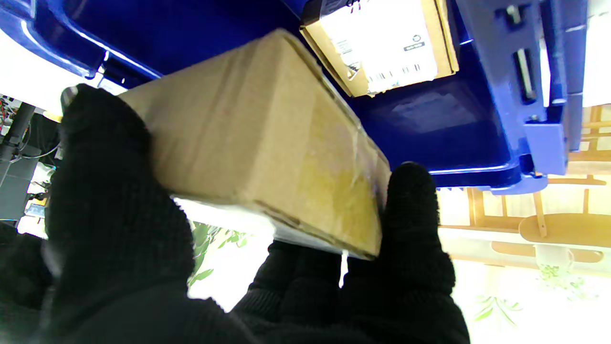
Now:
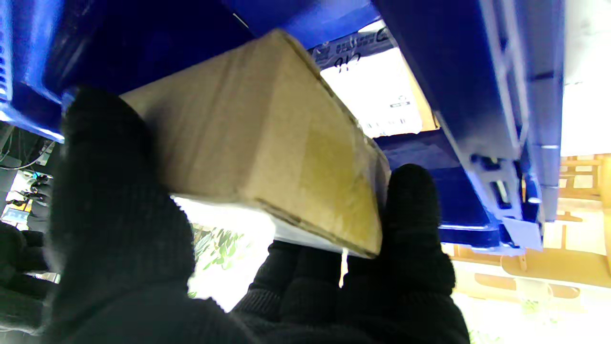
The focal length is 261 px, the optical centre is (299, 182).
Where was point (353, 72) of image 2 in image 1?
[365, 11]
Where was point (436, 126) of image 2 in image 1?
[452, 70]
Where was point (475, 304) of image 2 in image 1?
[491, 272]
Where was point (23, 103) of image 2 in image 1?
[43, 24]
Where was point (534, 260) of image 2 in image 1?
[554, 226]
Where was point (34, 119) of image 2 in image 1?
[54, 47]
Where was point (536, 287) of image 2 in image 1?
[557, 253]
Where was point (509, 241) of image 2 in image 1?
[531, 169]
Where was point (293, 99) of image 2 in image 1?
moved
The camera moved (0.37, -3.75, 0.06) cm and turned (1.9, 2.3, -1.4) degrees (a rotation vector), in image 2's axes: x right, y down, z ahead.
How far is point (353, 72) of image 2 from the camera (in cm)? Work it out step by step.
Match in image 1: (365, 11)
Lens distortion: small
Corrected for the turn = (365, 11) rotated by (-1.9, -2.3, 1.4) degrees = (357, 26)
Shift in y = 26 - 72 = -46 px
Pixels from centre = 26 - 182 = -156 px
Depth = (focal length * move down - pixels from centre * move ahead) / shift = (261 * (-3.75) - (-156) * 0.06) / (-46) = (-978.75 - (-9.36)) / (-46) = -969.39 / (-46) = 21.1 cm
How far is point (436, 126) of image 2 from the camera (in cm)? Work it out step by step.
Match in image 1: (452, 70)
Lens distortion: small
Corrected for the turn = (452, 70) rotated by (-1.9, -2.3, 1.4) degrees = (439, 86)
Shift in y = 86 - 126 = -40 px
Pixels from centre = 86 - 182 = -96 px
Depth = (focal length * move down - pixels from centre * move ahead) / shift = (261 * (-3.75) - (-96) * 0.06) / (-40) = (-978.75 - (-5.76)) / (-40) = -972.99 / (-40) = 24.3 cm
